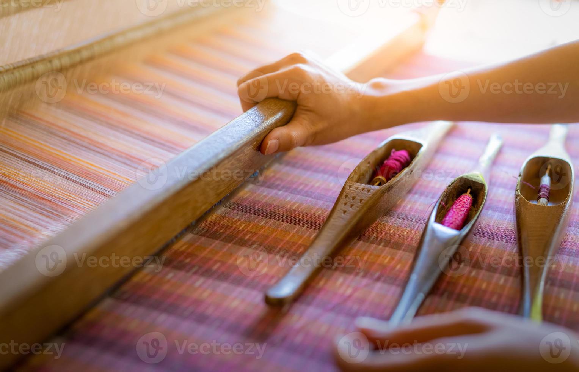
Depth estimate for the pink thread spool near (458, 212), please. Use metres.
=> 0.866 m
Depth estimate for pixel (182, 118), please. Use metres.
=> 1.129 m
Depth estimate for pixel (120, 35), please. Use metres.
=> 1.246 m
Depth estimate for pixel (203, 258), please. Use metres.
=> 0.845 m
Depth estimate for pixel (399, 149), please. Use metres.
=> 1.002 m
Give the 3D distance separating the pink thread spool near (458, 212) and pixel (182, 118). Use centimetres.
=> 46.2 cm
